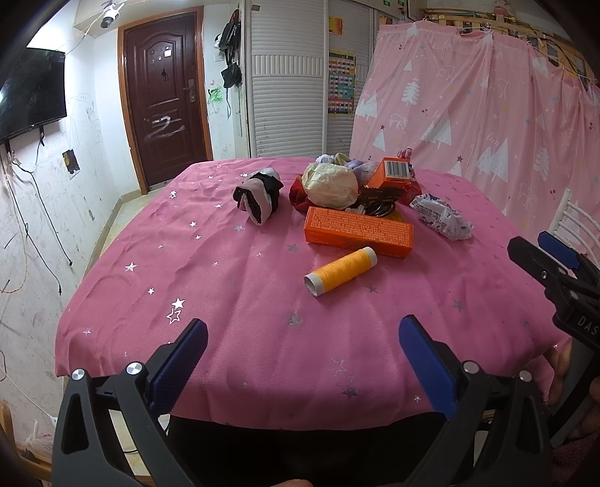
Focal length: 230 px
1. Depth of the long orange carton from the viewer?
approximately 181 mm
